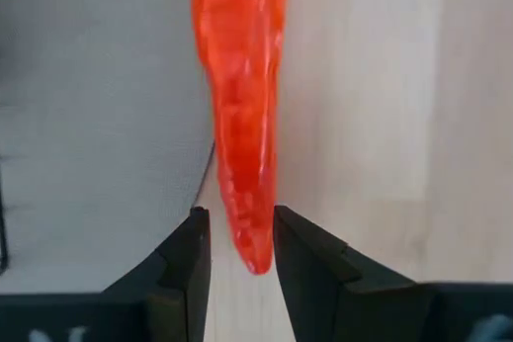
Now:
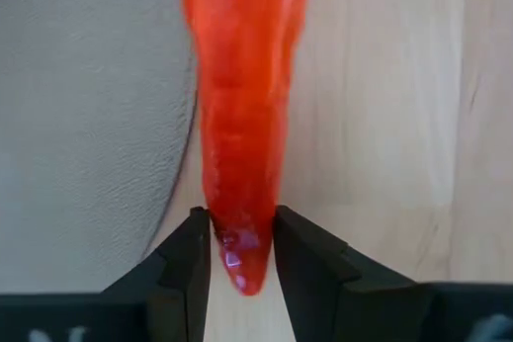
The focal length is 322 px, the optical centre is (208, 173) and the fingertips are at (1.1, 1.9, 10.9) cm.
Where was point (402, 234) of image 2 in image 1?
[383, 227]
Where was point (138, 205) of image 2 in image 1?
[176, 195]
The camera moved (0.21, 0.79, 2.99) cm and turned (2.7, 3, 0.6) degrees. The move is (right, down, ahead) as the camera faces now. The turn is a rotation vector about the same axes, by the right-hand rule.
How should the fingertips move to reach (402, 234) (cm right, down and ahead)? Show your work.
Same point in image 1: (383, 227)
Lens distortion: small
With the camera's turn undone = (383, 227) rotated by (-2.7, -3, -0.6) degrees = (364, 239)
Parallax in x = 364 − 402 = -38 px
Pixels from centre = 364 − 208 = 156 px
Depth = (focal length × move right − pixels from centre × move ahead) / parallax = (322 × 0.21 − 156 × 2.99) / (-38) = (67.62 − 466.44) / (-38) = -398.82 / (-38) = 10.5 cm
Right of the camera = (x − centre x) × depth / focal length = (402 − 208) × 10.5 / 322 = 6.3 cm
Down from the camera = (y − centre y) × depth / focal length = (234 − 173) × 10.5 / 322 = 2.0 cm
Offset = (right, down, depth) − fingertips = (6.3, 2.0, 10.5) − (1.1, 1.9, 10.9) = (5.2, 0.1, -0.4) cm
Would closing now pinch that exact spot? no
